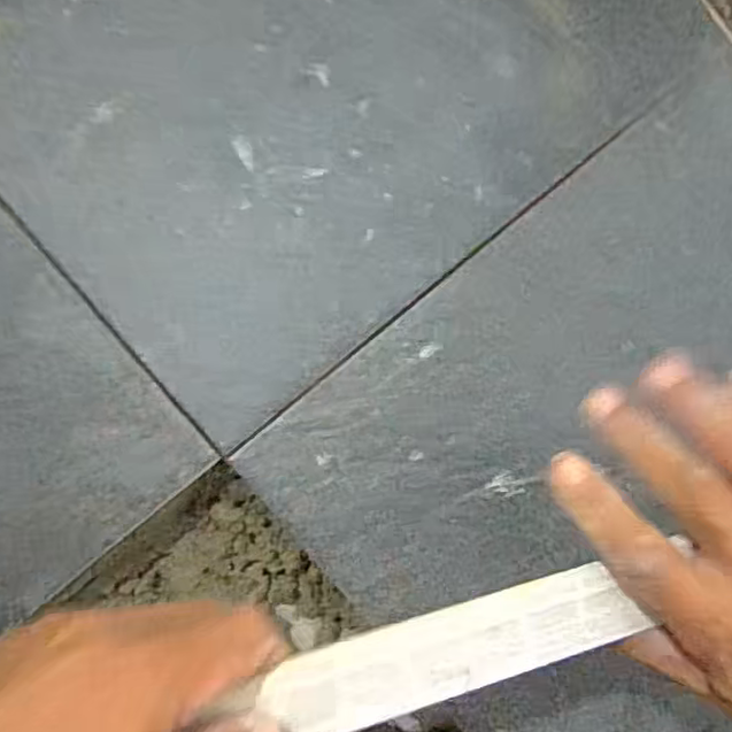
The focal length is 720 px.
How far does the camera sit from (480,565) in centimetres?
41.7

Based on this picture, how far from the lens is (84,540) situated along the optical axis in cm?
41.5

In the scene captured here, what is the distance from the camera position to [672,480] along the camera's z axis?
0.259 meters

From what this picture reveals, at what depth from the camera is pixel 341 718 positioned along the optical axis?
0.252m

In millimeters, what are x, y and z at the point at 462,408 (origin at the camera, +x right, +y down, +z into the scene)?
(59, 27, 429)

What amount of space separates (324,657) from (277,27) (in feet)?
1.193

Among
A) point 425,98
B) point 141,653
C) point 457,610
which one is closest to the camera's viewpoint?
point 141,653

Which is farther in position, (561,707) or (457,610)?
(561,707)

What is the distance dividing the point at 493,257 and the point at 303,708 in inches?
11.34

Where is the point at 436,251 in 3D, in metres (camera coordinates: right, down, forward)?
(0.043, -0.065, 0.442)

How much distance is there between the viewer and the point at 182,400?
428mm

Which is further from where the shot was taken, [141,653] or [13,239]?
[13,239]

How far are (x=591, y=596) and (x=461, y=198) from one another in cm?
26.0

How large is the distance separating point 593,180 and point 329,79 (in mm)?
166

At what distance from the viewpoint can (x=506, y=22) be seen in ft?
1.495

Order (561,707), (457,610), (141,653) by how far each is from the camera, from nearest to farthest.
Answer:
(141,653) → (457,610) → (561,707)

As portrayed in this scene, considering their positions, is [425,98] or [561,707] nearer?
[561,707]

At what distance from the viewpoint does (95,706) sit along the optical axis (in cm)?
19.9

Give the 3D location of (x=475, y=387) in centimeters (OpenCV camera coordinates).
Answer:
(6.6, 1.5, 43.1)

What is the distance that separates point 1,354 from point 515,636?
32.4cm

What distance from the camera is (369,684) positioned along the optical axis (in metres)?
0.254

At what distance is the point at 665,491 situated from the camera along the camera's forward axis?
26.0cm

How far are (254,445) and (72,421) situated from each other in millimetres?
101
